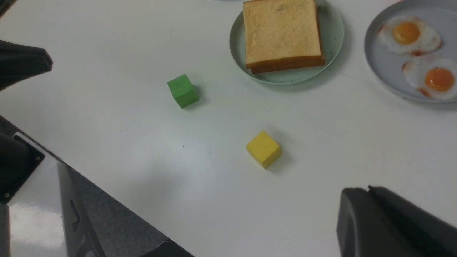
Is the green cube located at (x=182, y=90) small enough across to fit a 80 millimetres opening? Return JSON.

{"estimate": true}

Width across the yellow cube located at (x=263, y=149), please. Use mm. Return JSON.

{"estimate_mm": 45}

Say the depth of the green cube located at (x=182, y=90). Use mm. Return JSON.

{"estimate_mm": 515}

